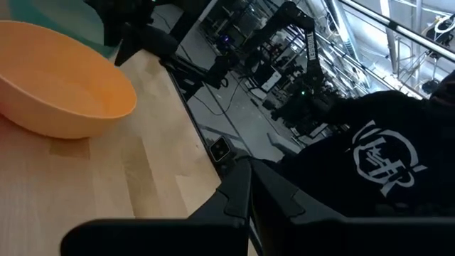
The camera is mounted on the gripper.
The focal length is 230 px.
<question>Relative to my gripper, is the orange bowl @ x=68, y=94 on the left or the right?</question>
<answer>left</answer>
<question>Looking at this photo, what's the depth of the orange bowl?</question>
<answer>approx. 346 millimetres</answer>
